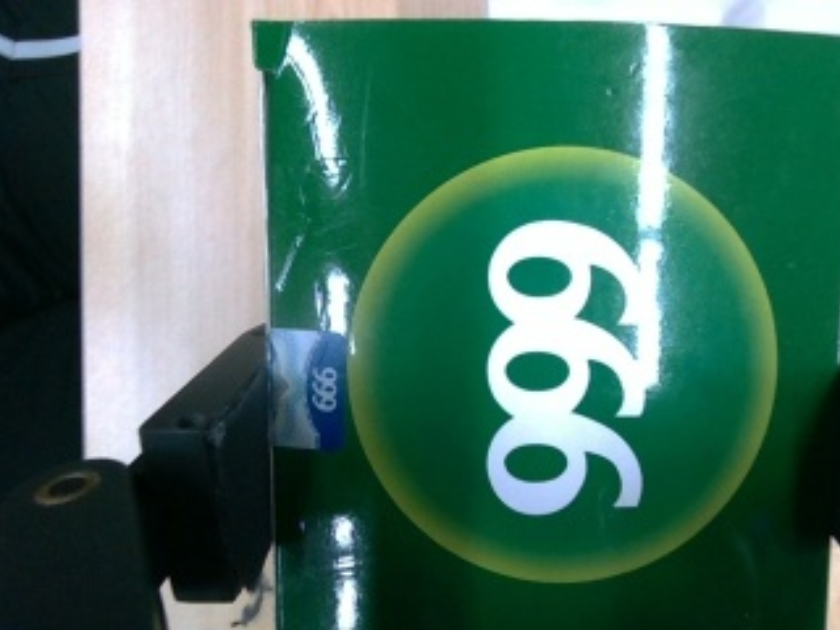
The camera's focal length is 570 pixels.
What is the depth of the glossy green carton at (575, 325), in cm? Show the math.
Physical size ≈ 7.7 cm
Endpoints: (271, 325), (838, 325)
Size in the image = 838 − 271 = 567 px
Depth = focal length × physical size ÷ size in the image = 570 × 7.7 ÷ 567 = 7.7 cm
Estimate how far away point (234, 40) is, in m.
0.298
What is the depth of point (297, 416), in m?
0.078
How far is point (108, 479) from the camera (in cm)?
6.2
